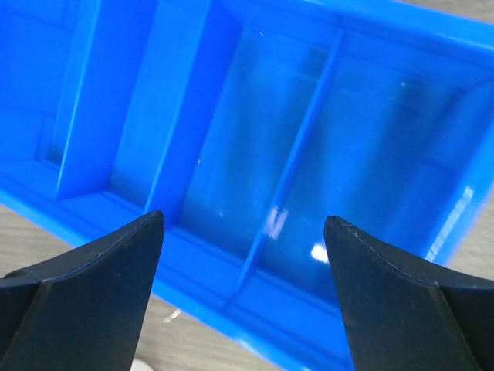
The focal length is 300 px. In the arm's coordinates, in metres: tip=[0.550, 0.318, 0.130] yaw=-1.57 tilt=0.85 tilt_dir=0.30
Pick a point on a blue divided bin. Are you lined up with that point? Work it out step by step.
Blue divided bin: at (251, 119)
Going straight down, the gripper lands at: (275, 204)
Offset right in the picture ≈ -0.027 m
Offset up in the picture ≈ 0.063 m
Picture right, in the arm's axes = (cos(yaw), sin(yaw)) = (cos(-1.57), sin(-1.57)) = (0.001, -1.000)
Picture up, in the arm's axes = (-sin(yaw), cos(yaw)) = (1.000, 0.001)
Move = offset right × picture right + offset up × picture up = -0.027 × (0.001, -1.000) + 0.063 × (1.000, 0.001) = (0.063, 0.027) m
Goal = tip + move = (0.550, 0.318) + (0.063, 0.027) = (0.613, 0.345) m
Length of the move = √(0.063² + 0.027²) = 0.069 m
Lined up (within 0.02 m)? 0.069 ≥ 0.02, so no
